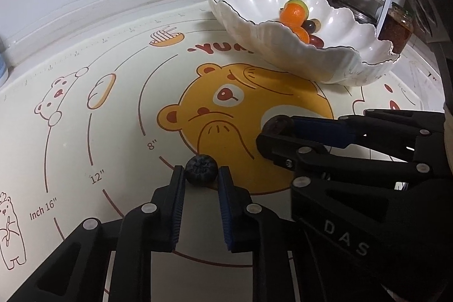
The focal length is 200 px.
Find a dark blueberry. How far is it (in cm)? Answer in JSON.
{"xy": [201, 169], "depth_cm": 12.0}
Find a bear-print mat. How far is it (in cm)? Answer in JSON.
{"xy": [127, 140], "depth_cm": 15.0}
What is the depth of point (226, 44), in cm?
24.9
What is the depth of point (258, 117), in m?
0.166
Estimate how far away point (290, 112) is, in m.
0.171
